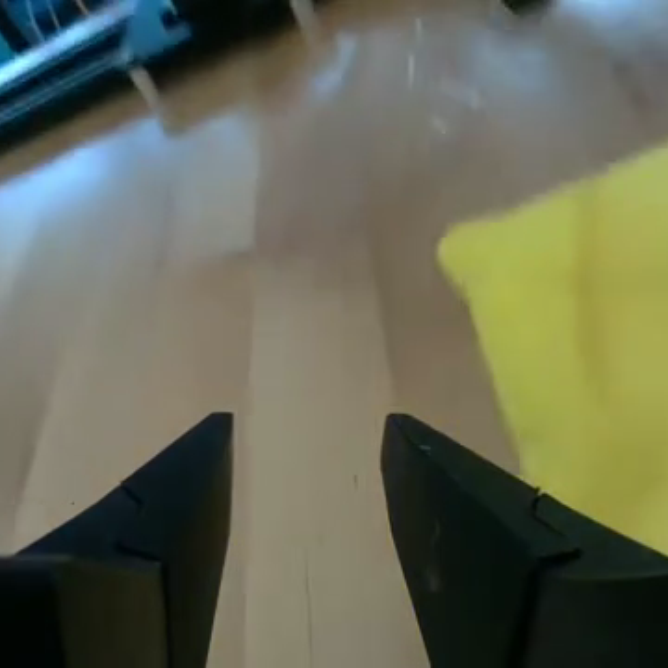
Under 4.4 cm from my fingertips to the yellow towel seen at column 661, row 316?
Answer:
No
